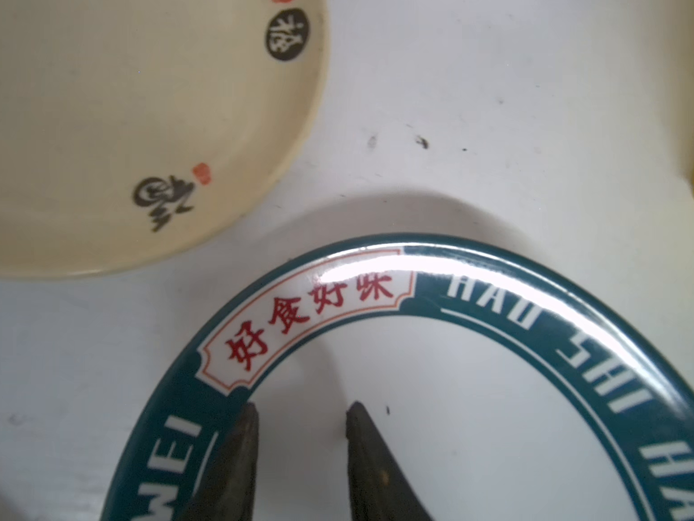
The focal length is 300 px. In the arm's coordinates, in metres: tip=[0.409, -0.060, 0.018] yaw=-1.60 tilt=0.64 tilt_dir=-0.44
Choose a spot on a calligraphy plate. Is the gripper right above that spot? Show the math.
Calligraphy plate: pixel (92, 117)
Going straight down, the gripper lands at: (300, 414)
Error right in the image ≈ -0.065 m
Error up in the image ≈ 0.086 m
Image right, in the arm's axes = (cos(yaw), sin(yaw)) = (cos(-1.60), sin(-1.60)) = (-0.029, -1.000)
Image up, in the arm's axes = (-sin(yaw), cos(yaw)) = (1.000, -0.029)
Move = error right * image right + error up * image up = -0.065 * (-0.029, -1.000) + 0.086 * (1.000, -0.029) = (0.088, 0.063) m
New position = tip + move = (0.409, -0.060) + (0.088, 0.063) = (0.497, 0.003) m
Distance to move = sqrt(0.088^2 + 0.063^2) = 0.108 m
Lined up (within 0.02 m)? 0.108 >= 0.02, so no
